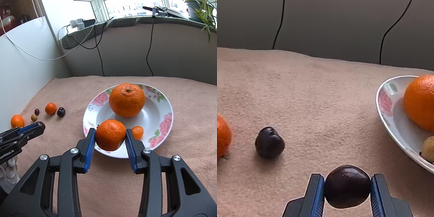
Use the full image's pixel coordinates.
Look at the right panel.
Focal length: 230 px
[request] How wide is the dark plum at (347, 187) from the gripper's point of view (m)?
[reply] Close to 0.023 metres.
[request] I need to know which of the dark plum at (347, 187) and the pink towel at (277, 96) is farther from the camera.
[reply] The pink towel is more distant.
[request] Find the distance between the brown longan at (433, 148) and the pink towel at (277, 96). In m, please.
[reply] My estimate is 0.179 metres.
[request] the depth at the brown longan at (433, 148) (m)?
[reply] The depth is 0.223 metres.
